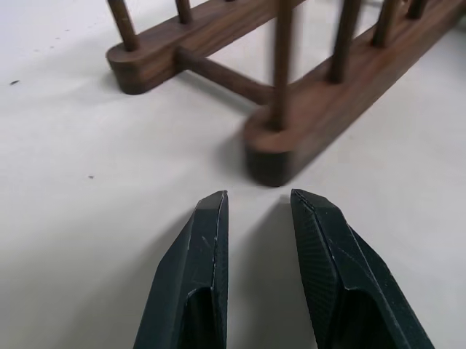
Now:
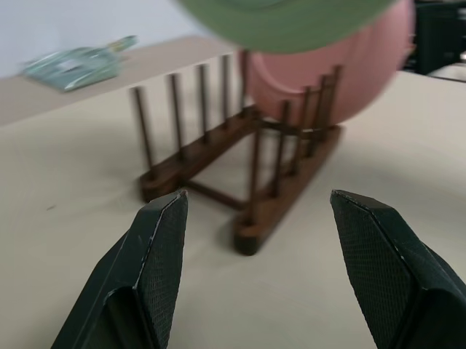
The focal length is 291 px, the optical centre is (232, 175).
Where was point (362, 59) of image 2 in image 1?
out of view
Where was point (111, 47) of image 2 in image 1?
out of view
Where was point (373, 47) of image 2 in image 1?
out of view
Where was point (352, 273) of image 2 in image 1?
on the gripper
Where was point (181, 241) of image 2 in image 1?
on the gripper
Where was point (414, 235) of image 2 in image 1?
on the gripper
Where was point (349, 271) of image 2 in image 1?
on the gripper
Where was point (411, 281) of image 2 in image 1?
on the gripper
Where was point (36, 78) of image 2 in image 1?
out of view
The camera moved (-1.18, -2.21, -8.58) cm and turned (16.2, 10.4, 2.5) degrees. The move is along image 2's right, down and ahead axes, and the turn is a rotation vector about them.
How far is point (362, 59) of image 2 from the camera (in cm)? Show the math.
Match in image 1: out of view, so can't triangulate
Depth ~ 27.2 cm
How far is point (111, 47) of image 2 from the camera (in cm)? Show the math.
Match in image 1: out of view, so can't triangulate
Depth ~ 57.6 cm
